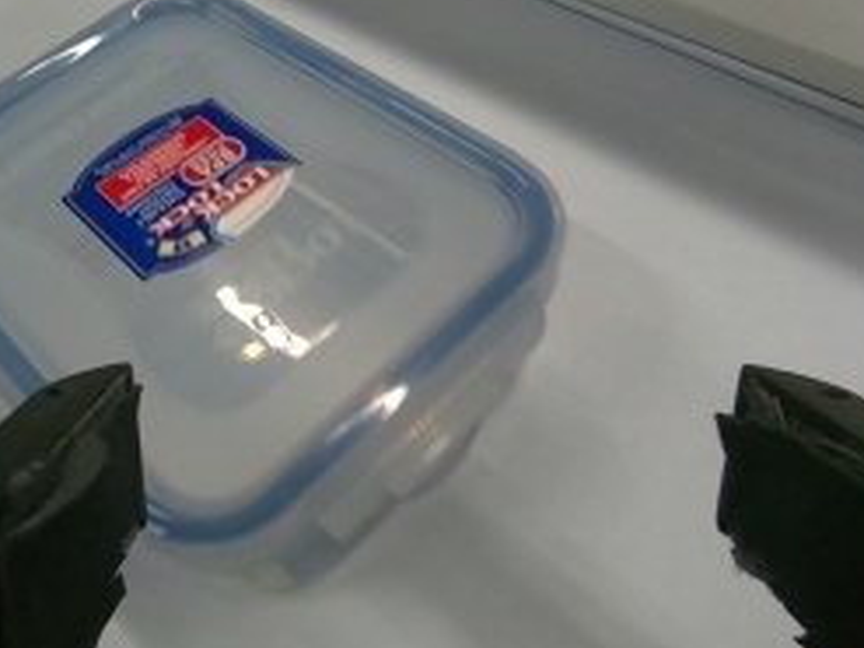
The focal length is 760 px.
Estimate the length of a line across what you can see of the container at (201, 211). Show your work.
Actual span ≈ 12.4 cm
Edges: (36, 64), (452, 459)
Apparent span = sqrt((452 - 36)^2 + (459 - 64)^2) = 574 px
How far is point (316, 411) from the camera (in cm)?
11.4
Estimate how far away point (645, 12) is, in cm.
21.3
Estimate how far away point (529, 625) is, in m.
0.15
